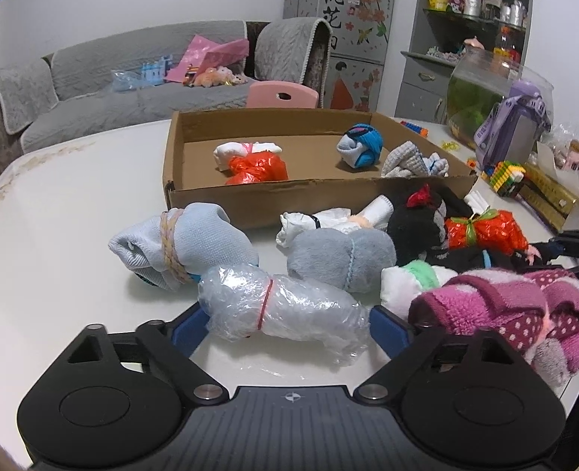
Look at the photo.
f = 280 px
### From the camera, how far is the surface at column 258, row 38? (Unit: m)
1.248m

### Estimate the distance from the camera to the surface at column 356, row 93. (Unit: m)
1.431m

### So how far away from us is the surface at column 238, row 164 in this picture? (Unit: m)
0.243m

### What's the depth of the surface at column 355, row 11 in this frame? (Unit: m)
1.098m

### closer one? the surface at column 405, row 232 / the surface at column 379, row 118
the surface at column 405, row 232

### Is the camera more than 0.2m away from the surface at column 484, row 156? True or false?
true

